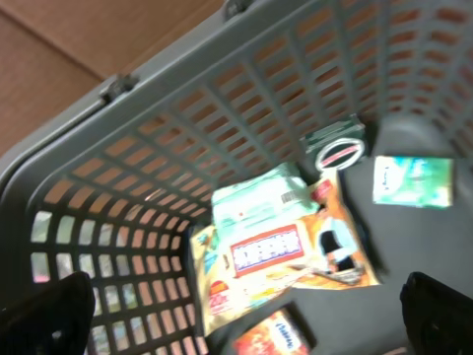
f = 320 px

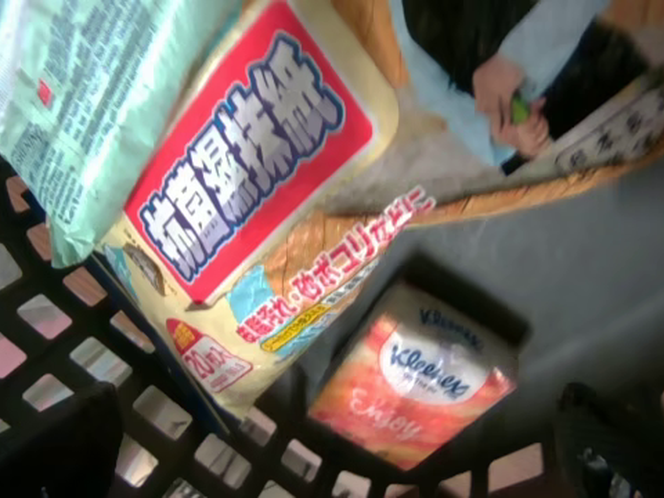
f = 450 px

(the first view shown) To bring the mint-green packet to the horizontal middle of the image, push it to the left.
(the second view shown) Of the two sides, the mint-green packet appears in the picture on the left.
